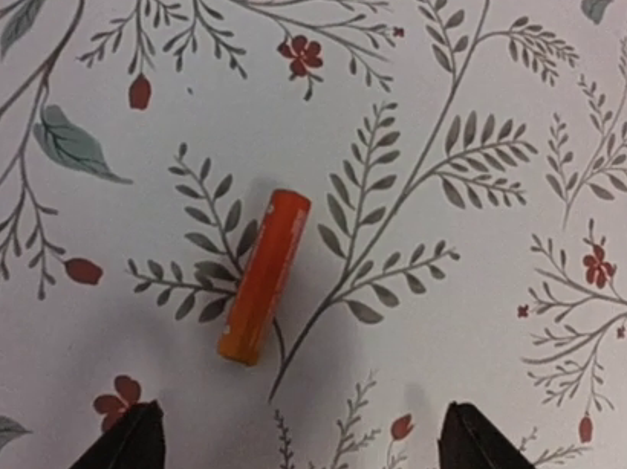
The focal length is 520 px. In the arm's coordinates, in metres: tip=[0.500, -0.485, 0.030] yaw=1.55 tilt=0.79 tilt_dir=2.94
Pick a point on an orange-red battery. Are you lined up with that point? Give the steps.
Orange-red battery: at (260, 291)
Spot straight below the gripper: (283, 416)
Gap right in the picture ≈ -0.007 m
Gap up in the picture ≈ 0.030 m
Picture right, in the arm's axes = (cos(yaw), sin(yaw)) = (cos(1.55), sin(1.55)) = (0.021, 1.000)
Picture up, in the arm's axes = (-sin(yaw), cos(yaw)) = (-1.000, 0.021)
Move = gap right * picture right + gap up * picture up = -0.007 * (0.021, 1.000) + 0.030 * (-1.000, 0.021) = (-0.030, -0.006) m
Target = tip + move = (0.500, -0.485) + (-0.030, -0.006) = (0.470, -0.491) m
Distance to move = sqrt((-0.030)^2 + (-0.006)^2) = 0.031 m
Lined up (within 0.02 m)? 0.031 >= 0.02, so no
